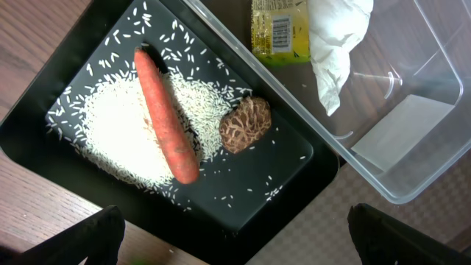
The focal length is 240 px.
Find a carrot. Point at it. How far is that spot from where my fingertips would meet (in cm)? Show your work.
Where the fingertips would meet: at (234, 217), depth: about 9.5 cm
Carrot: at (179, 153), depth: about 23.0 cm
Ahead = object depth - fingertip depth = 23.0 - 9.5 = 13.5 cm
Right of the fingertips: about -5.5 cm
Down from the fingertips: about -1.4 cm
Total distance = sqrt(ahead^2 + right^2 + down^2) = sqrt(13.5^2 + (-5.5)^2 + (-1.4)^2) = 14.6 cm
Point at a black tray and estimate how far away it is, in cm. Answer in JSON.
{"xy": [221, 232], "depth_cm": 30.9}
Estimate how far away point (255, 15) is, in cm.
20.4
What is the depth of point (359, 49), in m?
0.258
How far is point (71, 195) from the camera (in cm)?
25.9
